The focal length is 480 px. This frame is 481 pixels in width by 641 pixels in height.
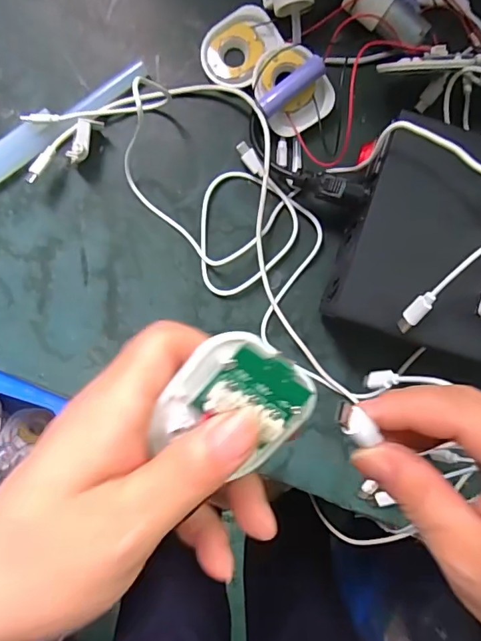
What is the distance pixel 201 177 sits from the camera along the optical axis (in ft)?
1.151

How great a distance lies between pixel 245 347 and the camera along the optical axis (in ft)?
0.504

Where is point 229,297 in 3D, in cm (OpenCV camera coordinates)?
(-0.8, -1.7, 35.9)

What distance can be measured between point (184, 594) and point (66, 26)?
61.5 cm

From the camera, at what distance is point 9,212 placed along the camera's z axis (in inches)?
14.10

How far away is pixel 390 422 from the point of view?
0.165m

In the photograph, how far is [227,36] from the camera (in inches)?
13.39

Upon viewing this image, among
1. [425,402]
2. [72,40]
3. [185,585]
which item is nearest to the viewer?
[425,402]

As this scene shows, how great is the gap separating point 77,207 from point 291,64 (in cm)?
18.5

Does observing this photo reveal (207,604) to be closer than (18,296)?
No

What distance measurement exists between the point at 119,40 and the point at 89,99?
51 millimetres

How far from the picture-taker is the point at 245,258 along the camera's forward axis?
1.163ft

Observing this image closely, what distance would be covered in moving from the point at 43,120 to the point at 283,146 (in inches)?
6.76

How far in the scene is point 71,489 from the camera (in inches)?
5.14

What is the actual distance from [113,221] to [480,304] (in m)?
0.254

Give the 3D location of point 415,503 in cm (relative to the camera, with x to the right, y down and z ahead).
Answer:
(6.0, 6.2, 16.3)

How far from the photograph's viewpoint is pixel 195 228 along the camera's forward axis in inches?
13.88

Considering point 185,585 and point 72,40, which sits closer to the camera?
point 72,40

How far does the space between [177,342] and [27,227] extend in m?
0.254

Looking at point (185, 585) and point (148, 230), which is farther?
point (185, 585)

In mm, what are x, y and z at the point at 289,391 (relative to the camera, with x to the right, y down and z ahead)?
(17, 25, 165)

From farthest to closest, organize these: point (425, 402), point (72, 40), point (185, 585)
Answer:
point (185, 585), point (72, 40), point (425, 402)

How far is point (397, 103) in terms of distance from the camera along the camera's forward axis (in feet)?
1.136
